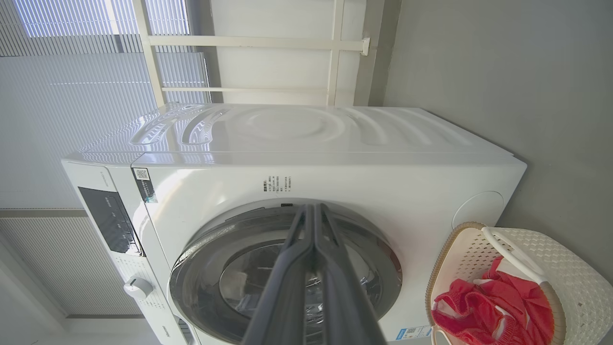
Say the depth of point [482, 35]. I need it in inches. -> about 20in
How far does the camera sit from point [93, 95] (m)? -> about 1.03m
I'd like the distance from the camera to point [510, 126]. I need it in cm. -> about 44cm
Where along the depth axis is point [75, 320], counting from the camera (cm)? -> about 170cm
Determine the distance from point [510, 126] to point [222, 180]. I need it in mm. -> about 533mm
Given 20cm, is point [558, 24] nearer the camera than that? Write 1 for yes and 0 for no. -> 0
